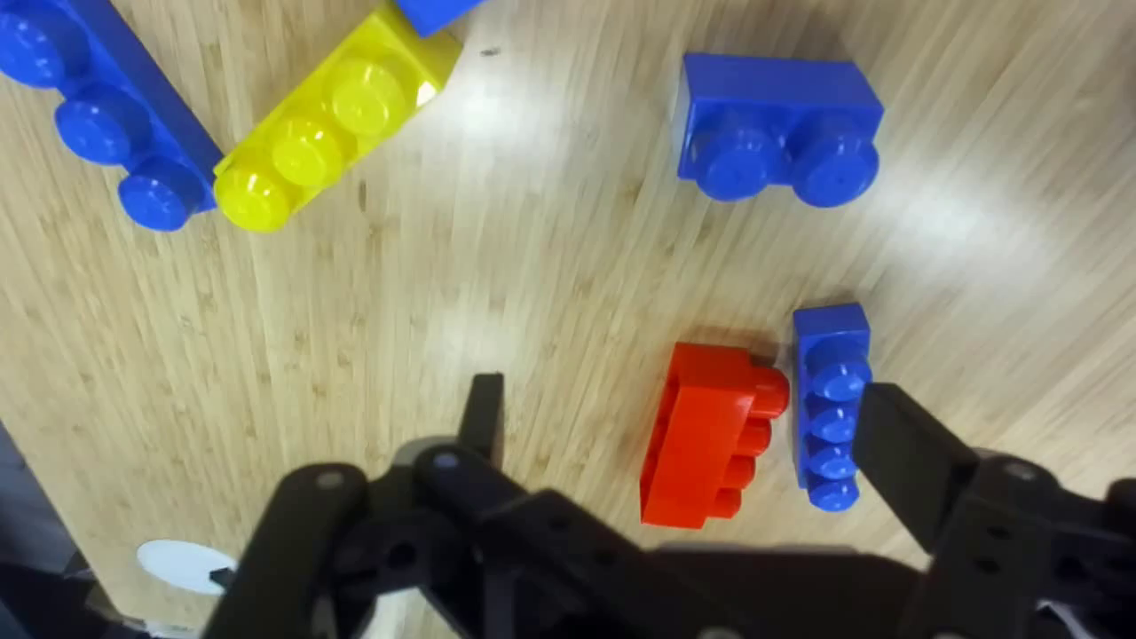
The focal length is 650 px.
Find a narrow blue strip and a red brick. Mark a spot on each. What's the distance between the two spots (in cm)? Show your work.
Narrow blue strip: pixel (831, 416), depth: about 31.2 cm
Red brick: pixel (706, 434), depth: about 33.5 cm
Difference in the image plane: about 5.6 cm
Depth difference = 33.5 - 31.2 = 2.3 cm
Distance = sqrt(difference in the image plane^2 + depth difference^2) = sqrt(5.6^2 + 2.3^2) = 6.1 cm
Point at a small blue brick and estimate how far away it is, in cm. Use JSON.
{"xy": [781, 90], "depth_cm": 21.6}
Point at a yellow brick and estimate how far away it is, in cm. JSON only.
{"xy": [336, 122], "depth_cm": 21.8}
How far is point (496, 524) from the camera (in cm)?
9.1
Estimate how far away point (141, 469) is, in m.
0.468
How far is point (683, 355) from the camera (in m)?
0.331
